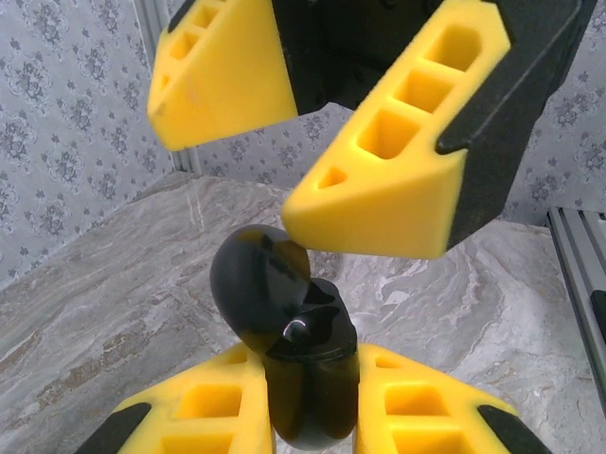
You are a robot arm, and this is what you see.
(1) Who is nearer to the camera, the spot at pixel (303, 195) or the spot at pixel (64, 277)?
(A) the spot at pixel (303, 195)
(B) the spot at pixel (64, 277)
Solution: (A)
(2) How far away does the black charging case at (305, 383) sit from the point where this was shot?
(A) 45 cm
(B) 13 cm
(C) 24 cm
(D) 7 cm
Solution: (D)
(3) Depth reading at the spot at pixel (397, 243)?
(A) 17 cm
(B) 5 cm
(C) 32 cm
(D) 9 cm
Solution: (D)
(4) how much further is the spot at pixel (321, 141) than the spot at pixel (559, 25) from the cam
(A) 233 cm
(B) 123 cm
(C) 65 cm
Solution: (C)
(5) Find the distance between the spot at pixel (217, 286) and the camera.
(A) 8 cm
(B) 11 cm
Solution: (A)
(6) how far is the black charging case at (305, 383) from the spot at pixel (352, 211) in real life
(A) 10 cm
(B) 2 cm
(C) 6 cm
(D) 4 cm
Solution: (D)
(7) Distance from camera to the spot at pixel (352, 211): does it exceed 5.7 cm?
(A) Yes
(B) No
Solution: (A)
